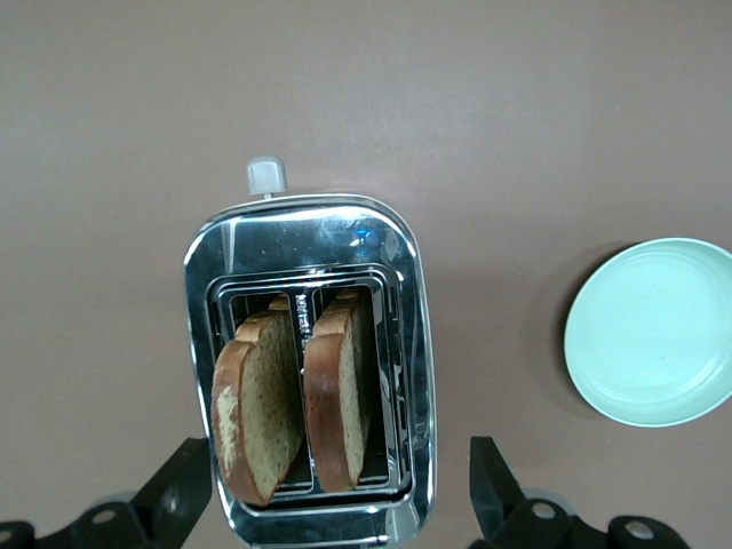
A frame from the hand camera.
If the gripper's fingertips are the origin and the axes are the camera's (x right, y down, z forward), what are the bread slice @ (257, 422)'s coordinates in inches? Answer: [-2.2, 0.8, 3.7]
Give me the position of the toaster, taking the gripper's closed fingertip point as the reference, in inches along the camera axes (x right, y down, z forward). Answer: [-1.1, -3.2, 4.0]
